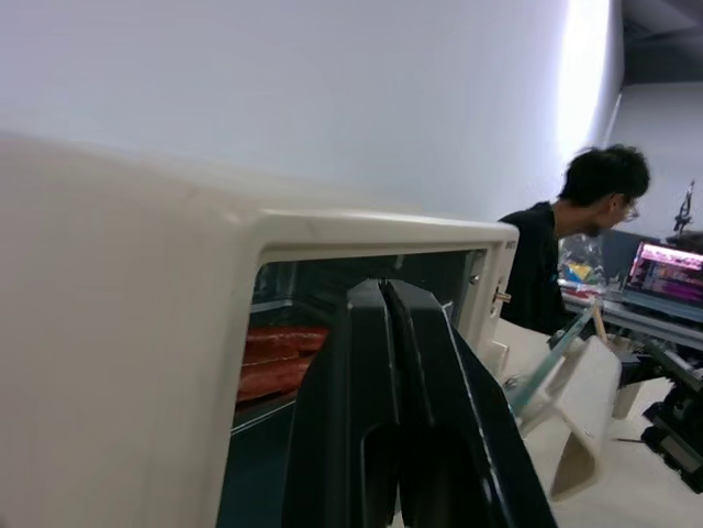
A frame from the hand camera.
<question>Depth reading at the spot at pixel (599, 211), in meters?</question>
<answer>It's roughly 1.095 m from the lens.</answer>
<question>Depth reading at the spot at pixel (502, 410), in meters?</question>
<answer>It's roughly 0.062 m from the lens.</answer>
<question>Depth reading at the spot at pixel (314, 366), in meters?</question>
<answer>It's roughly 0.068 m from the lens.</answer>
<question>Depth reading at the spot at pixel (483, 343), in meters?</question>
<answer>It's roughly 0.397 m from the lens.</answer>
<question>Depth reading at the spot at pixel (275, 255), in meters?</question>
<answer>It's roughly 0.137 m from the lens.</answer>
<question>Depth reading at the spot at pixel (607, 213), in meters?</question>
<answer>It's roughly 1.095 m from the lens.</answer>
<question>Find the depth of the spot at pixel (614, 154). Give it in meters.</question>
<answer>It's roughly 1.073 m from the lens.</answer>
